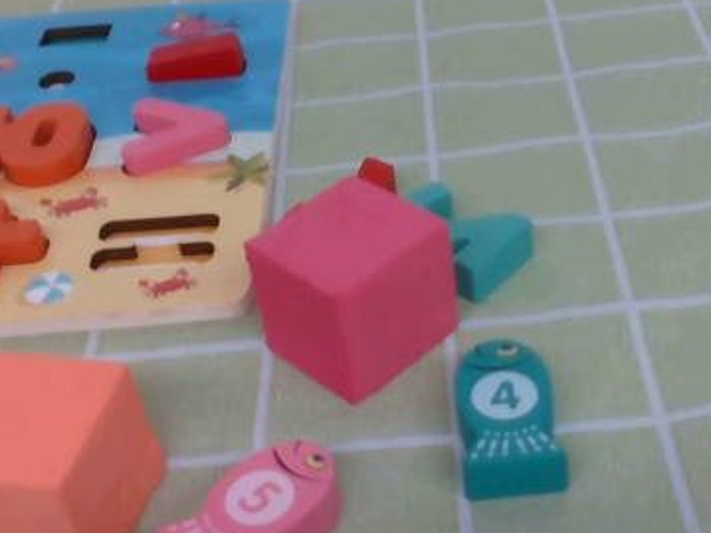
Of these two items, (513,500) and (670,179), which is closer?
(513,500)

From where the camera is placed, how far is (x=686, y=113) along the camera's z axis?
42.4 cm

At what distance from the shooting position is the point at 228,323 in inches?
14.29

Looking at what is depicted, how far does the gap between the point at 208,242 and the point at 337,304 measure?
0.300 feet

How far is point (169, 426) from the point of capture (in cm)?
33.3

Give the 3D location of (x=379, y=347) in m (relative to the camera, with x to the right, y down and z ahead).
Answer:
(0.006, 0.022, 0.327)

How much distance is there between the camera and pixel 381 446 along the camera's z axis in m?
0.318

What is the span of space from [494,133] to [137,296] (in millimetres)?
140

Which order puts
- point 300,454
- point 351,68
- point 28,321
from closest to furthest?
point 300,454, point 28,321, point 351,68

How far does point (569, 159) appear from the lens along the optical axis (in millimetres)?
409

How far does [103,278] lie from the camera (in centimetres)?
37.7

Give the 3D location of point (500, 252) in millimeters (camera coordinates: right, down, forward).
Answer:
(43, -4, 357)

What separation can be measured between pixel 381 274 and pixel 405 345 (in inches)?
1.18

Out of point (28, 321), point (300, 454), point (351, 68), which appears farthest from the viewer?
point (351, 68)

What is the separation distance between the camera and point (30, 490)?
10.86 inches

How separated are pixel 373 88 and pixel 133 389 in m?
0.192

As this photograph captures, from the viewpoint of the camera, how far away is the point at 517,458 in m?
0.294

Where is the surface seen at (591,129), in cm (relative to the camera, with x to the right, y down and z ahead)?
(8.3, -4.8, 42.2)

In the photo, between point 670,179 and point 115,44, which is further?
point 115,44

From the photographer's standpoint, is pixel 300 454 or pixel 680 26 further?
pixel 680 26

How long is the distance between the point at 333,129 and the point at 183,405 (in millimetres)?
138

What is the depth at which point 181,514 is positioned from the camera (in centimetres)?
30.5

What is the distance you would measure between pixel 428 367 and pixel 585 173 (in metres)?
0.104
